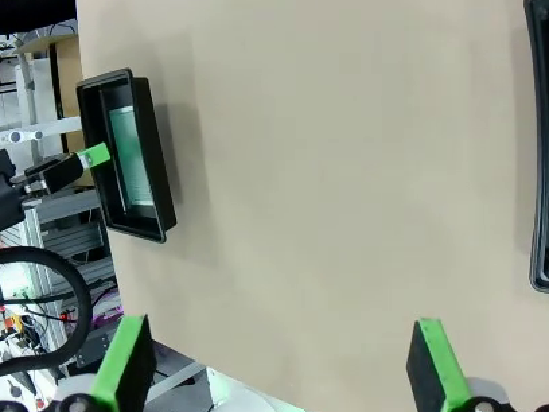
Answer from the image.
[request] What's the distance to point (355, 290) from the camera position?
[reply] Roughly 42 centimeters from the viewpoint.
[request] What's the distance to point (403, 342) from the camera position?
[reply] Roughly 40 centimeters from the viewpoint.
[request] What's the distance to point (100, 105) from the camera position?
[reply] Roughly 56 centimeters from the viewpoint.
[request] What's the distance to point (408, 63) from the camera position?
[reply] Roughly 33 centimeters from the viewpoint.
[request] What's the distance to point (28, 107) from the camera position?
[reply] Roughly 192 centimeters from the viewpoint.
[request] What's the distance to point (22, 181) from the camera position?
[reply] Roughly 49 centimeters from the viewpoint.
